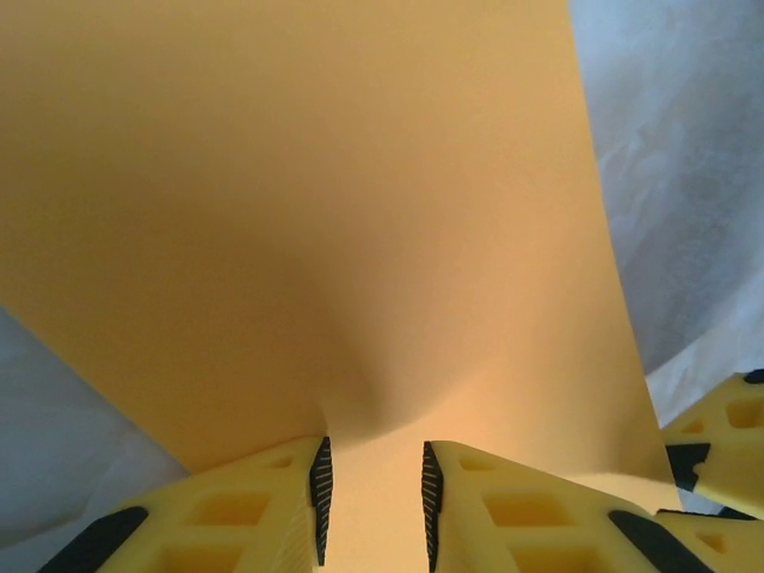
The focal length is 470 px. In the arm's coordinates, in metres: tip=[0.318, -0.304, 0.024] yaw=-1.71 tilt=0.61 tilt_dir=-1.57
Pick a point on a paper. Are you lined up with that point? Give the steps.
Paper: pixel (312, 215)
Where the gripper would land if lowered straight down: (361, 444)
Offset right in the image ≈ -0.009 m
Offset up in the image ≈ 0.049 m
Image right, in the arm's axes = (cos(yaw), sin(yaw)) = (cos(-1.71), sin(-1.71)) = (-0.139, -0.990)
Image up, in the arm's axes = (-sin(yaw), cos(yaw)) = (0.990, -0.139)
Move = offset right · image right + offset up · image up = -0.009 · (-0.139, -0.990) + 0.049 · (0.990, -0.139) = (0.050, 0.002) m
Target = tip + move = (0.318, -0.304) + (0.050, 0.002) = (0.368, -0.302) m
Length of the move = √(0.050² + 0.002²) = 0.050 m
Lined up (within 0.02 m)? 0.050 ≥ 0.02, so no
